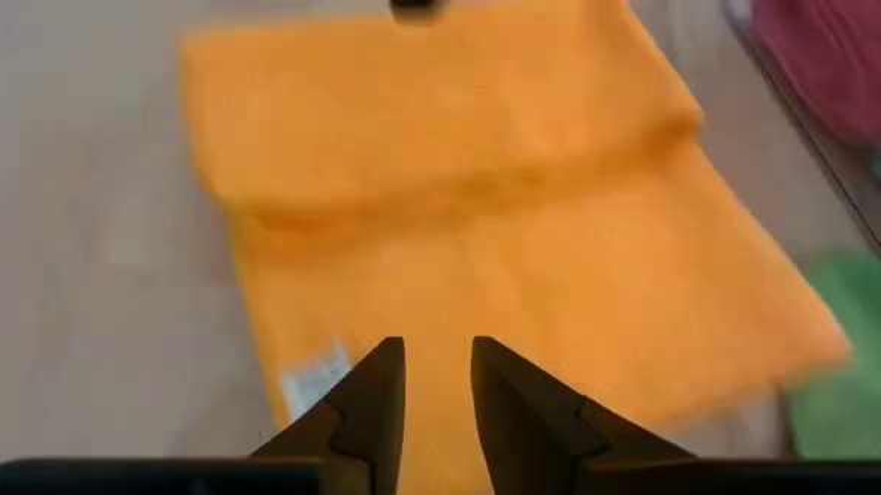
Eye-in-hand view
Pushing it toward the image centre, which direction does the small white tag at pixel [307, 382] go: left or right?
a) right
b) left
a
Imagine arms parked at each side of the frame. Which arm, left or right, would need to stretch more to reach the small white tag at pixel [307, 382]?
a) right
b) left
a
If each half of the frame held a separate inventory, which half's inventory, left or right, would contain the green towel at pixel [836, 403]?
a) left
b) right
b
